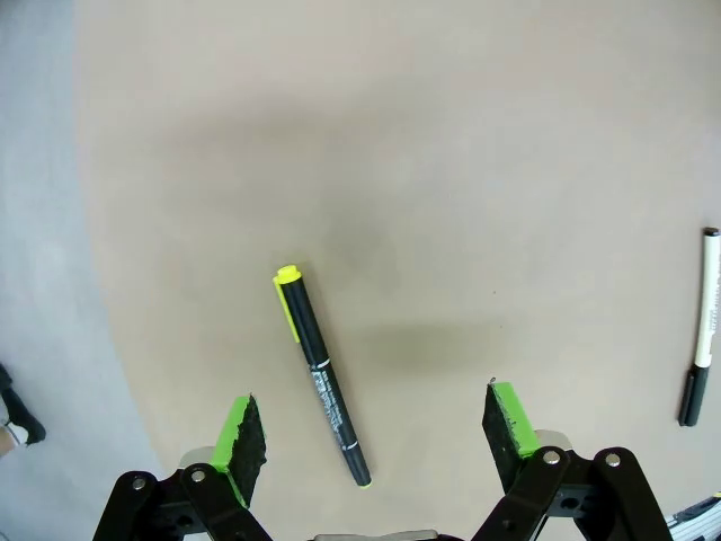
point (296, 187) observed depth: 17.5 centimeters
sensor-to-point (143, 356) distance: 20.2 centimeters
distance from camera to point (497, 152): 16.8 centimeters
